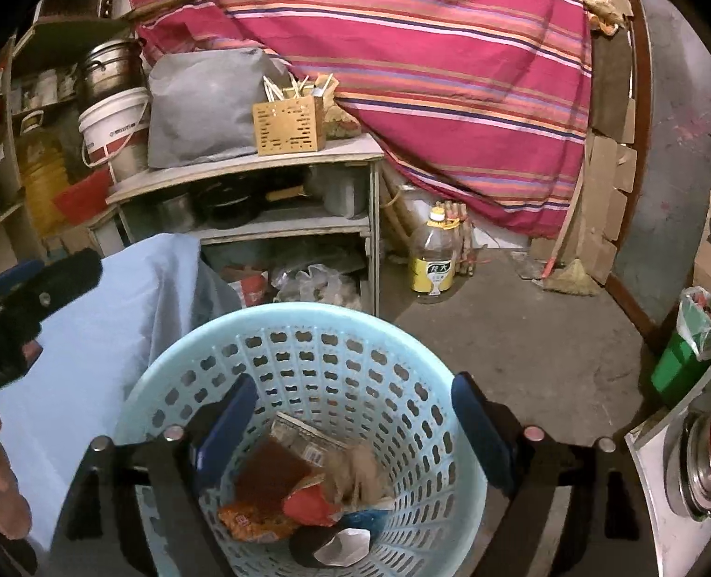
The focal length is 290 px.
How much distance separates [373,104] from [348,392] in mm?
870

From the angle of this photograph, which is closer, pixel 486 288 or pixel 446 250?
pixel 446 250

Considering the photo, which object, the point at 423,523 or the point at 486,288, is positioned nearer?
the point at 423,523

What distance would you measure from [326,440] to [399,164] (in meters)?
0.93

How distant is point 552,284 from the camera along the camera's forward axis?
3.423ft

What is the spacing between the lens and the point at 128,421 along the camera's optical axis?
0.14 meters

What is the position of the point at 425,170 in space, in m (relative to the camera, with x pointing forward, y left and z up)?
(0.980, -0.259, 0.439)

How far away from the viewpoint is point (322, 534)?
0.22 m

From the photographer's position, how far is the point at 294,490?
9.36 inches

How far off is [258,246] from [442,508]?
0.93 metres

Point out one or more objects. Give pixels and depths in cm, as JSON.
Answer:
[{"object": "crumpled brown paper", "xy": [358, 474], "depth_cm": 26.0}, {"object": "pale blue perforated basket", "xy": [304, 330], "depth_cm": 24.5}]

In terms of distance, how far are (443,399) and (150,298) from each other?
0.34 meters

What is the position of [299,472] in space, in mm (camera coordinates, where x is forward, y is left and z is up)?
(257, 60, -197)

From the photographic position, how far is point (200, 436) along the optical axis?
69 millimetres

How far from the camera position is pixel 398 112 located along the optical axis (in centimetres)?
80.6

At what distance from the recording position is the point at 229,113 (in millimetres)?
562

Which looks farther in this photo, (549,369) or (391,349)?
(549,369)

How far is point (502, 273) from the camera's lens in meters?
1.16
